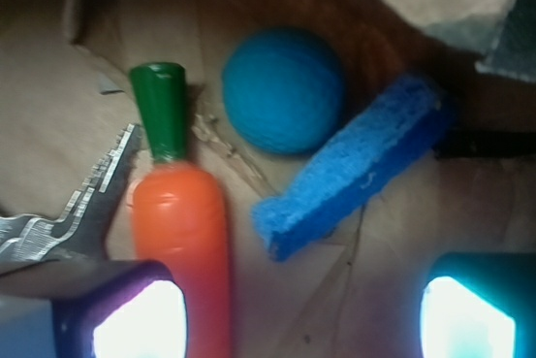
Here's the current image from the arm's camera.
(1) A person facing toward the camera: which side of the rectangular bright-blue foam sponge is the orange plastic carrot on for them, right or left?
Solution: right
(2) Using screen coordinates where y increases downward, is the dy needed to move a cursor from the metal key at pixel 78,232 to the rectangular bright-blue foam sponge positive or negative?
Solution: negative
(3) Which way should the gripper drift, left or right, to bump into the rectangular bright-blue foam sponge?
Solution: right
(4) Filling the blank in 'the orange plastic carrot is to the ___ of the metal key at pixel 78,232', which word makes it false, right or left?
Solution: left
